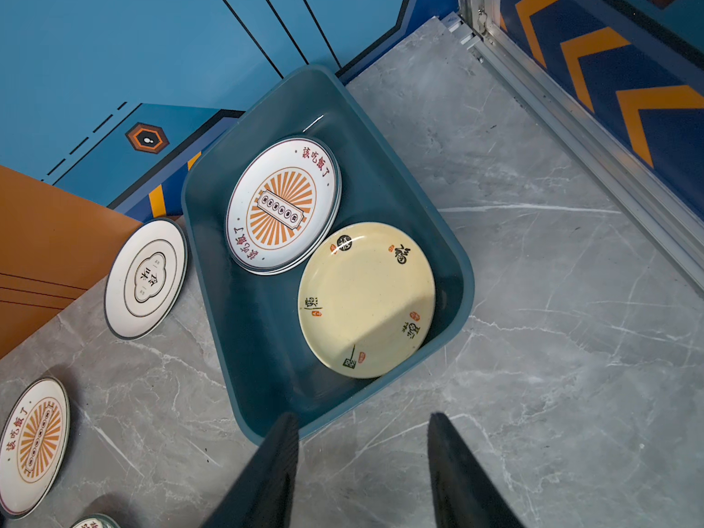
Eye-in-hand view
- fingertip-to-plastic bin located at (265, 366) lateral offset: 11.0 cm to the left
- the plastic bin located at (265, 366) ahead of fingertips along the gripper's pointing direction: 19.1 cm
